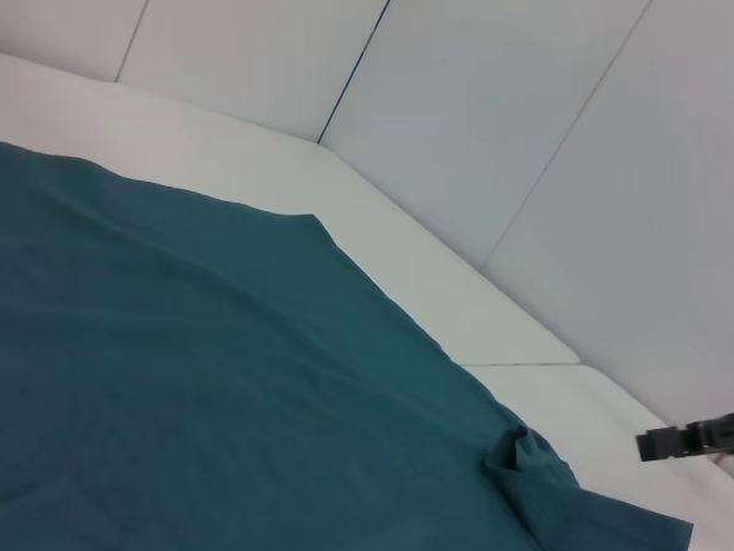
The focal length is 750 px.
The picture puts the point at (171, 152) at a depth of 84.1 centimeters.
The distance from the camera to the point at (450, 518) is 48.0 centimeters.
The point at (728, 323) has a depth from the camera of 83.9 centimeters.
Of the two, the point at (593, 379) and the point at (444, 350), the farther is the point at (593, 379).
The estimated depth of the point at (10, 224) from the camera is 52.9 centimeters.
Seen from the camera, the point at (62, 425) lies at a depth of 38.1 centimeters.
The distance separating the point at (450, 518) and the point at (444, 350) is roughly 26.7 centimeters.
